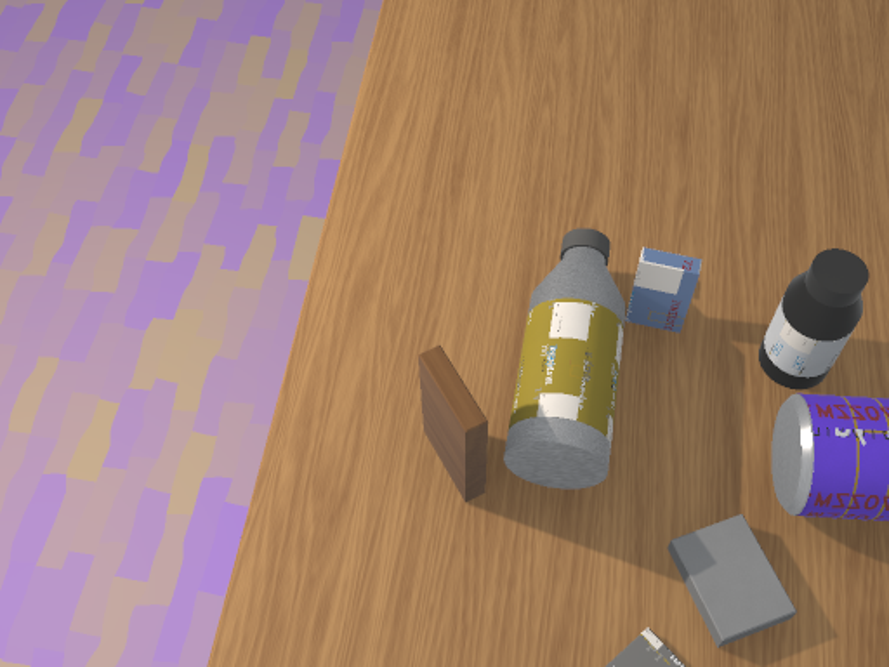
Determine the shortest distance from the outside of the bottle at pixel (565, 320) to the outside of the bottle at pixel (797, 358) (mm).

85 millimeters.

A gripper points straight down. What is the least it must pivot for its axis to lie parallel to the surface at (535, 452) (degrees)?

0°.

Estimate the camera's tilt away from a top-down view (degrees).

32°.

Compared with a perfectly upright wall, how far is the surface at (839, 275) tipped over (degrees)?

90°.

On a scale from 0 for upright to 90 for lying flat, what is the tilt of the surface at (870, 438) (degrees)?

81°.

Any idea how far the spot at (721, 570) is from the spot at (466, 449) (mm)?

153 millimeters.

